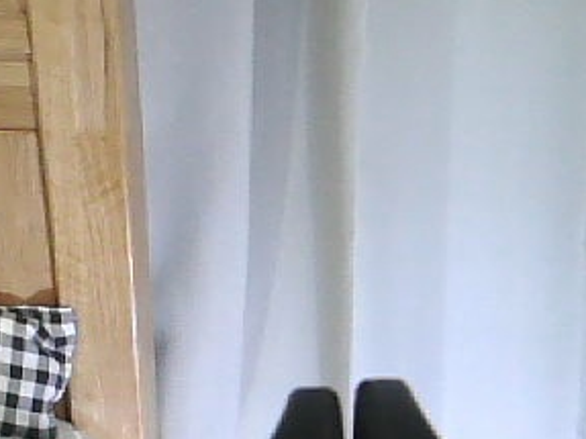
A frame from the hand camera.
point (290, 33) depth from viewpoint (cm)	84.4
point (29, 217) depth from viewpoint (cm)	78.1
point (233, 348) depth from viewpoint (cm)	93.1
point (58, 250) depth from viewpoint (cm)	78.2
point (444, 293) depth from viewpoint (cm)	89.1
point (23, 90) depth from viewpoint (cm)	73.6
